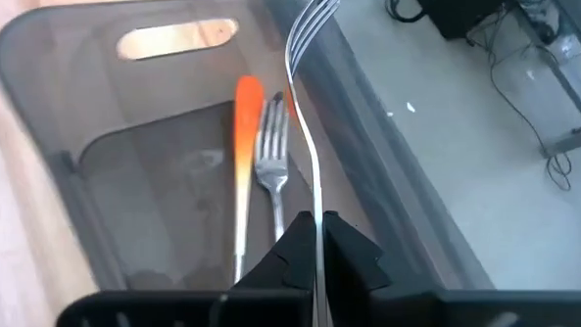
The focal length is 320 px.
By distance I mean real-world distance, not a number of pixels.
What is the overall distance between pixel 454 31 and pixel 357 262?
225.5 centimetres

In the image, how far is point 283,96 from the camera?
0.773 feet

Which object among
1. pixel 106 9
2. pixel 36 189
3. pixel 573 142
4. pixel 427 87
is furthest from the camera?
pixel 573 142

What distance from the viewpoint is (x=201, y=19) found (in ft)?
0.775

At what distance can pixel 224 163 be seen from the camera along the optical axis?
0.655ft

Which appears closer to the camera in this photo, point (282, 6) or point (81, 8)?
point (81, 8)

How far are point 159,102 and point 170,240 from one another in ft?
0.283

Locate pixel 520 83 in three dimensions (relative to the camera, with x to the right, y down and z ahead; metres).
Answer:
(1.604, -0.555, 2.203)

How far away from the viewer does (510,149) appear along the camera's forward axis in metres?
1.920

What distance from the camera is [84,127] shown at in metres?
0.175

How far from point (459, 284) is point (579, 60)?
275.6cm

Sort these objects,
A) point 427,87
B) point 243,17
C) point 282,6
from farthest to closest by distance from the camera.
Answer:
point 427,87, point 282,6, point 243,17

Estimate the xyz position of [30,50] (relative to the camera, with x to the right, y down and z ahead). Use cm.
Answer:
(-14.5, -6.3, 17.8)

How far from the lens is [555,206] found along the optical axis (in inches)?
74.78

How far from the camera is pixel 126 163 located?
0.176 meters

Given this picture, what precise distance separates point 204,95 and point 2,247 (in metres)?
0.132

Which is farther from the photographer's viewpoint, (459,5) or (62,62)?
(459,5)

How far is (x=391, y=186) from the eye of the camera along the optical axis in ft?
0.743

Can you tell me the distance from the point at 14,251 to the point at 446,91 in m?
2.064

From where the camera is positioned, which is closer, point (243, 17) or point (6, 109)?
point (6, 109)

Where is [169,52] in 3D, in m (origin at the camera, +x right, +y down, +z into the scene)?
(-0.081, -0.075, 0.215)

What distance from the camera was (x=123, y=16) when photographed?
0.210 m

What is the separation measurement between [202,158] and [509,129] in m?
2.326
